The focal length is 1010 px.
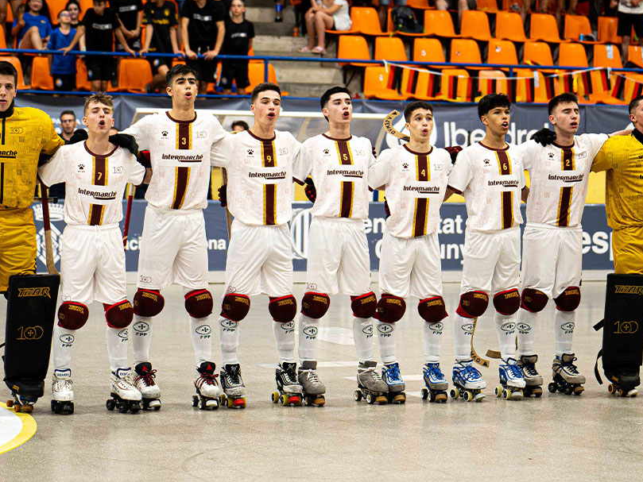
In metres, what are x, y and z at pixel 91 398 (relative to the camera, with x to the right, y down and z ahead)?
(-1.68, 1.15, 7.31)

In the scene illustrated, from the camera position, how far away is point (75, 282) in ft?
22.2

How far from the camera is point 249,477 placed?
512 cm

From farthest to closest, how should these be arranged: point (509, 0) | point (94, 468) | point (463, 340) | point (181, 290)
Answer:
point (509, 0) → point (181, 290) → point (463, 340) → point (94, 468)

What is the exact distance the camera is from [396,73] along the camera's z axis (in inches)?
694

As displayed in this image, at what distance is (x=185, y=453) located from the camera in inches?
221

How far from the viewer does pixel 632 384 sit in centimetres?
777

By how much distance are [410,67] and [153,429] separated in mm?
11921

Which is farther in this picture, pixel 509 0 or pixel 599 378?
pixel 509 0

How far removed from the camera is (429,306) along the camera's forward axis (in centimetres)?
752

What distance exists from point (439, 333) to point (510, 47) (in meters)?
12.8

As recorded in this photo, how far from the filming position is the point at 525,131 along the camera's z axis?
17178mm

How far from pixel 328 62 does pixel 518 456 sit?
13291mm

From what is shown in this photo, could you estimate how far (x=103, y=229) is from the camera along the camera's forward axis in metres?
6.84

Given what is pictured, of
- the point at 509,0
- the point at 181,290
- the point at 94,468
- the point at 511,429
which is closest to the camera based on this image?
the point at 94,468

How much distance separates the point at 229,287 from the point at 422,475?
2.47 meters

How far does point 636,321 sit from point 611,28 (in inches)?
581

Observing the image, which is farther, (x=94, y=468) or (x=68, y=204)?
(x=68, y=204)

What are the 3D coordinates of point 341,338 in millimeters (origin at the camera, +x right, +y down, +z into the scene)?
(209, 1038, 10744)

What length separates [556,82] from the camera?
59.2 ft

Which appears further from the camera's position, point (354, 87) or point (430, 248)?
point (354, 87)

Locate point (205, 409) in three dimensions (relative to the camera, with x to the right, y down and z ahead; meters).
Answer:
(-0.81, 1.18, 7.04)

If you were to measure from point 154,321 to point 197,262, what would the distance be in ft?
15.8
